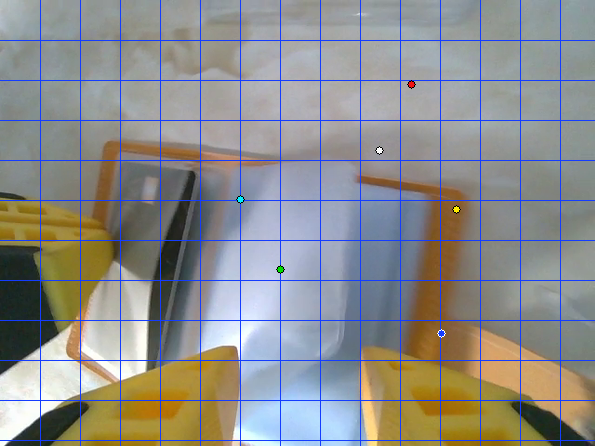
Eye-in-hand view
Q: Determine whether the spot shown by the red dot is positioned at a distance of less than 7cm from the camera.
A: No.
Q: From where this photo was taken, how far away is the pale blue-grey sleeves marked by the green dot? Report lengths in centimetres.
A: Roughly 12cm.
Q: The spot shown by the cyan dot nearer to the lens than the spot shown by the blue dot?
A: No.
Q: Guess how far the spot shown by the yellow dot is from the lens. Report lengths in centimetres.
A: Roughly 12cm.
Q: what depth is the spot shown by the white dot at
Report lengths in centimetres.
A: Roughly 13cm.
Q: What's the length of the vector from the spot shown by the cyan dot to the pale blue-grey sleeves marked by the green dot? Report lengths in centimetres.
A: Roughly 3cm.
